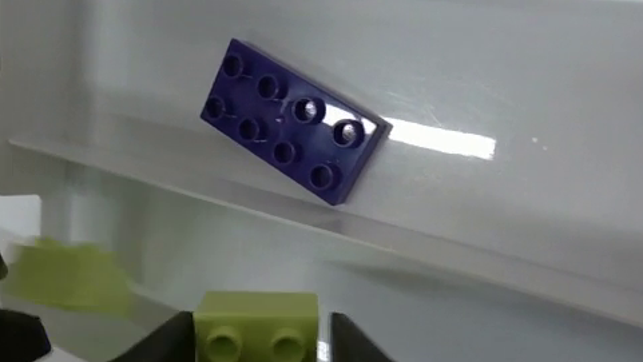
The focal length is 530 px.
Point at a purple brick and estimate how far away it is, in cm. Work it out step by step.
Location: (280, 115)
Opposite edges: (265, 160), (311, 83)
Span in pixels = √((311 - 265)² + (160 - 83)²) = 90 px
True span ≈ 3.0 cm
Depth = focal length × true span / span in pixels = 530 × 3.0 / 90 = 17.7 cm
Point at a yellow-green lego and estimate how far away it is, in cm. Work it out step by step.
Location: (257, 338)
Opposite edges: (198, 358), (316, 358)
Span in pixels = 316 - 198 = 118 px
True span ≈ 3.0 cm
Depth = focal length × true span / span in pixels = 530 × 3.0 / 118 = 13.5 cm
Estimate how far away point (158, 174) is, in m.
0.206
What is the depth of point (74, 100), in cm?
23.7
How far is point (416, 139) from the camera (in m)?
0.171
